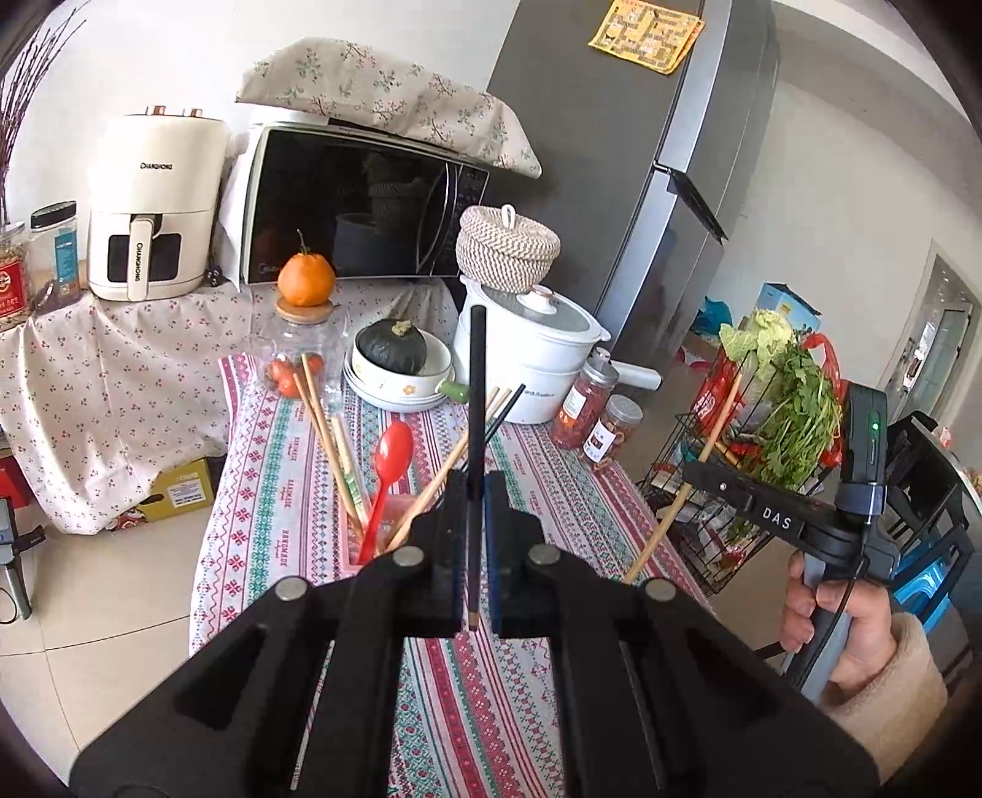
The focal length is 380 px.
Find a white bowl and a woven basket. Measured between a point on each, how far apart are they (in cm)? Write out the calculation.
White bowl: pixel (390, 386), depth ≈ 50.0 cm
Woven basket: pixel (506, 250), depth ≈ 52.2 cm
Offset across the image ≈ 25.3 cm
Depth offset = 52.2 − 50.0 = 2.2 cm
Total distance = √(offset across the image² + depth offset²) = √(25.3² + 2.2²) = 25.4 cm
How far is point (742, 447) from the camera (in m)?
0.504
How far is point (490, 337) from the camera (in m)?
0.535
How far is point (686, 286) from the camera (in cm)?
97.2
